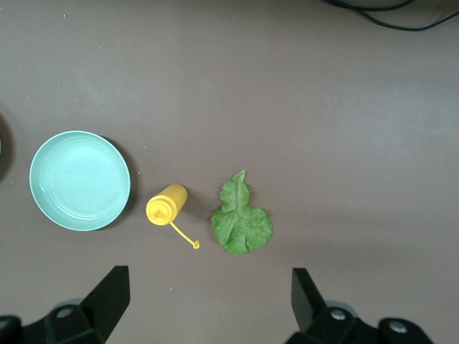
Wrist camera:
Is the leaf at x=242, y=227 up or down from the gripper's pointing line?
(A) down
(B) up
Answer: (A) down
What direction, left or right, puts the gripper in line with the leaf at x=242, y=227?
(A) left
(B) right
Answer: (B) right
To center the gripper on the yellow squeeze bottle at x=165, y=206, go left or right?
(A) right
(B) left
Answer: (B) left
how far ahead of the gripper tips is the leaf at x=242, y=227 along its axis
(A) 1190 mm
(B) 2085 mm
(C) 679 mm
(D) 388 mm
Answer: (D) 388 mm
